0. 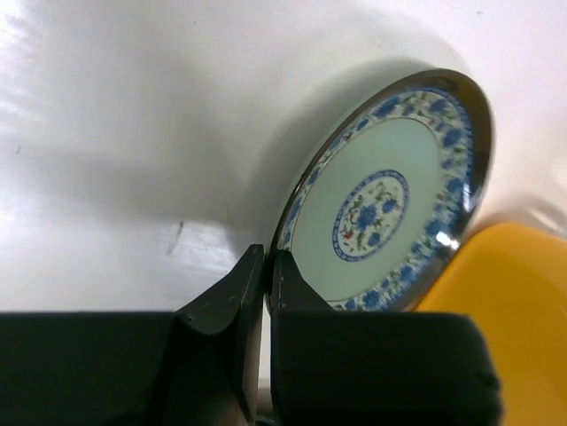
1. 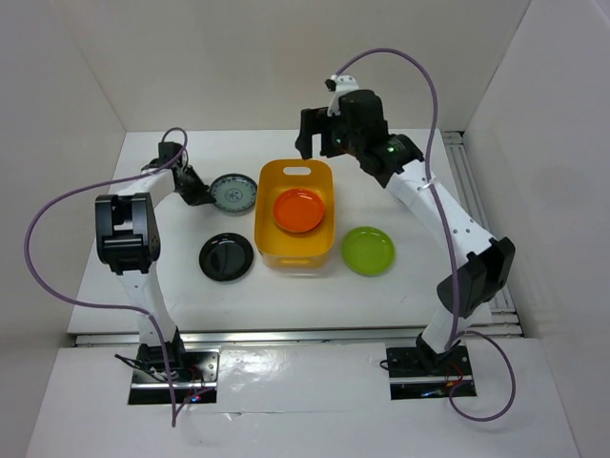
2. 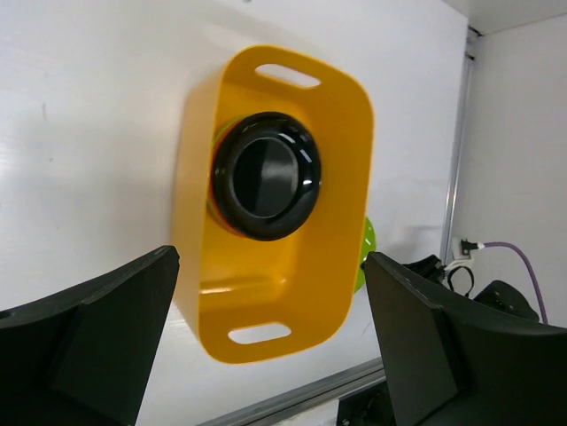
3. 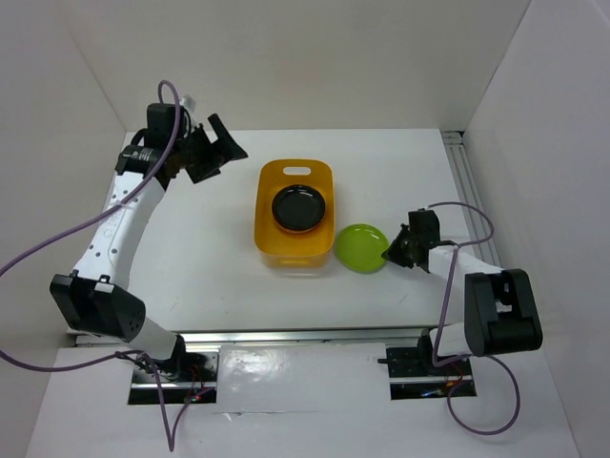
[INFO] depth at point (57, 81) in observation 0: 10.0 centimeters
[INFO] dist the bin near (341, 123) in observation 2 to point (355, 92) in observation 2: 4.8 centimeters
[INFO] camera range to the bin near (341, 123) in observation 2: 44.3 centimeters
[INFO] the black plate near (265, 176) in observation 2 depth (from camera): 41.0 centimeters
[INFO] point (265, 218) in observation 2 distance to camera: 41.9 centimeters
